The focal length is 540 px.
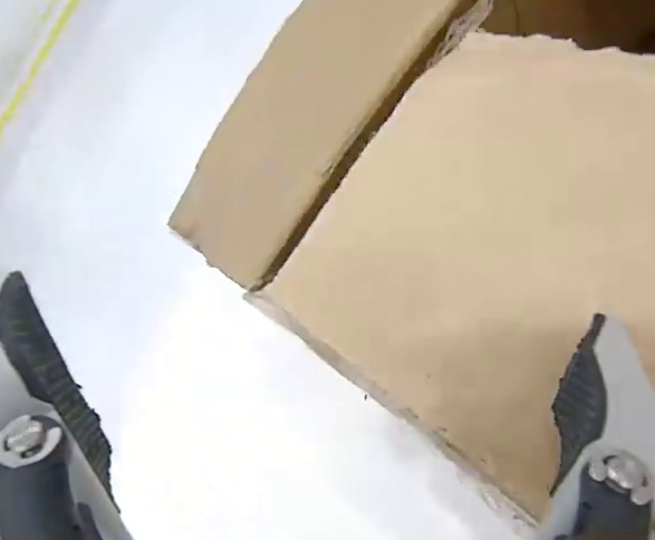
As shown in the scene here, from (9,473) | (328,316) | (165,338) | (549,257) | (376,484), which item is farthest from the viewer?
(165,338)

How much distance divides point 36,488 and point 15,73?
9.814 ft

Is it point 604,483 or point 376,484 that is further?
point 376,484

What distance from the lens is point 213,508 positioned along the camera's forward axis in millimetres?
1087

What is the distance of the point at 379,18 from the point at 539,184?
0.124 metres

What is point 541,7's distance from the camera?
0.231m

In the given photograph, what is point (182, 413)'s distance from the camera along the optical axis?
124.6cm

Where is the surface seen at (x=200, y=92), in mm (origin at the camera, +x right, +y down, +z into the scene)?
(-410, -574, 1734)

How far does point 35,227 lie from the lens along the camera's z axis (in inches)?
74.74

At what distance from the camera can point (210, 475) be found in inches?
44.87

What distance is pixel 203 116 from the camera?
167.7 centimetres

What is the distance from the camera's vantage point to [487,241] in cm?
13.4

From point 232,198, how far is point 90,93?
2.157 metres

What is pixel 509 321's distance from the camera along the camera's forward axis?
12.3cm

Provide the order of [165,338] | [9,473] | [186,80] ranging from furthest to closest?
[186,80] → [165,338] → [9,473]

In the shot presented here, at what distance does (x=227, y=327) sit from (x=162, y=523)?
46.5cm

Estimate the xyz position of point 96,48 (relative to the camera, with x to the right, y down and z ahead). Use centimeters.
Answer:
(-95.8, -92.0, 220.4)

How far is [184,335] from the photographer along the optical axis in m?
1.347

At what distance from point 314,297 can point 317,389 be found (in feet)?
3.029

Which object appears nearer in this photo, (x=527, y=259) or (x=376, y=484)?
(x=527, y=259)

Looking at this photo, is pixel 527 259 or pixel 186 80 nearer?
pixel 527 259

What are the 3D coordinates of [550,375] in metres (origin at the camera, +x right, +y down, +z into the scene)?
(0.048, 0.023, 0.114)

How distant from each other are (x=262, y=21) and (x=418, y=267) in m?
1.773
